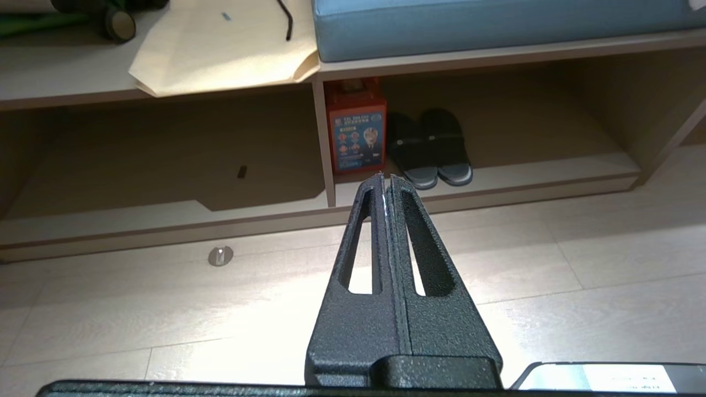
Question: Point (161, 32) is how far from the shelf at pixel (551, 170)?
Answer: approximately 0.919 m

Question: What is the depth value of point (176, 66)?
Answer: approximately 0.582 m

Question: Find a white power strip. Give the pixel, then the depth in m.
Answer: I'd need a view that shows the white power strip, and this one doesn't.

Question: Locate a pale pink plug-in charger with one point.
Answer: I don't see any pale pink plug-in charger in this image.

